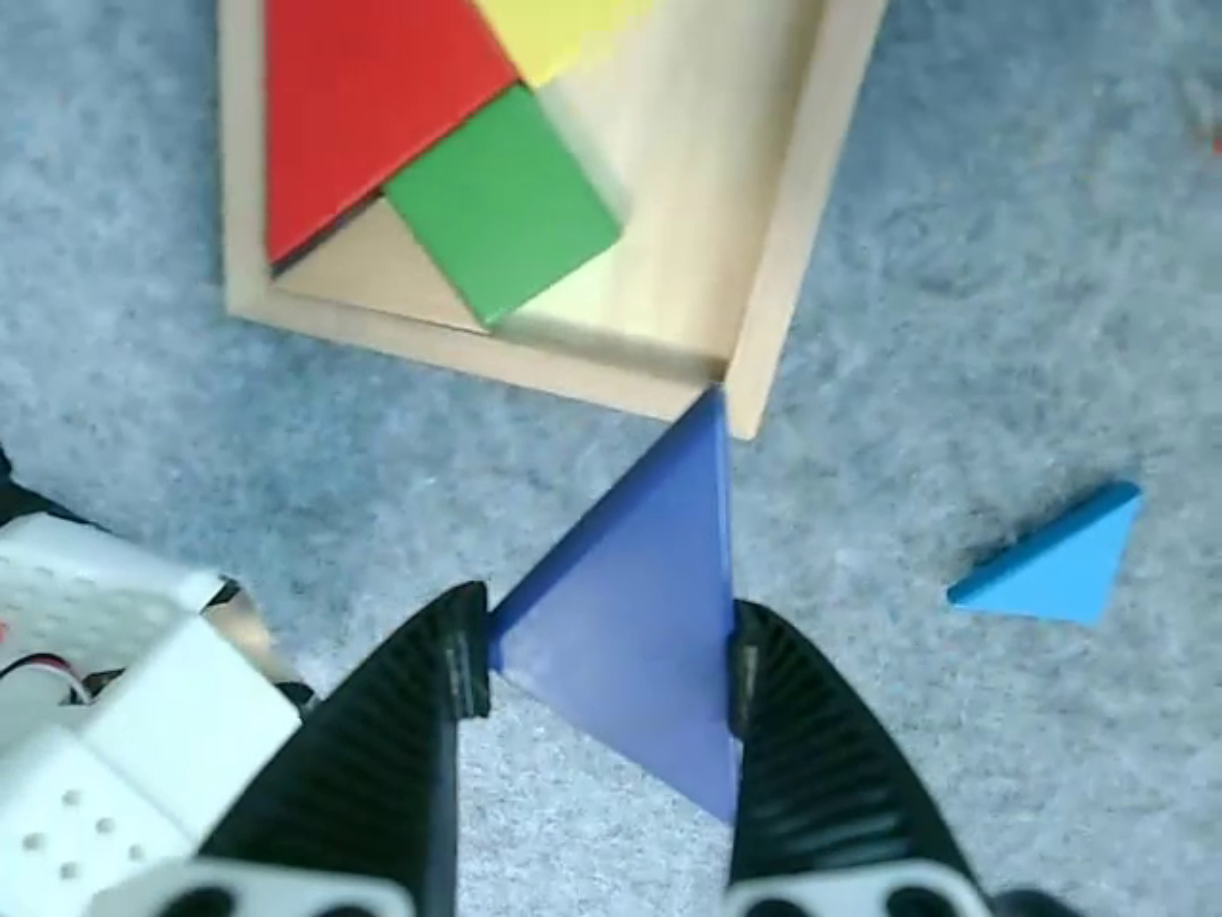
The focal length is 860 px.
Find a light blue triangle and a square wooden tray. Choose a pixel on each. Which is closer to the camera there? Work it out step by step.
Light blue triangle: pixel (1060, 558), depth ≈ 19.8 cm
Square wooden tray: pixel (800, 230), depth ≈ 17.1 cm
Compare the depths: 17.1 < 19.8
Closer to the camera: square wooden tray
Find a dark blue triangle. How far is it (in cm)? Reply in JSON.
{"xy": [631, 612], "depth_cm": 11.4}
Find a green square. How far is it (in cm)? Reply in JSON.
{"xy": [501, 201], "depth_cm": 17.4}
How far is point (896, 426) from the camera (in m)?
0.197
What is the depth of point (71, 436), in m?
0.217
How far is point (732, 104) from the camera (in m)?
0.168
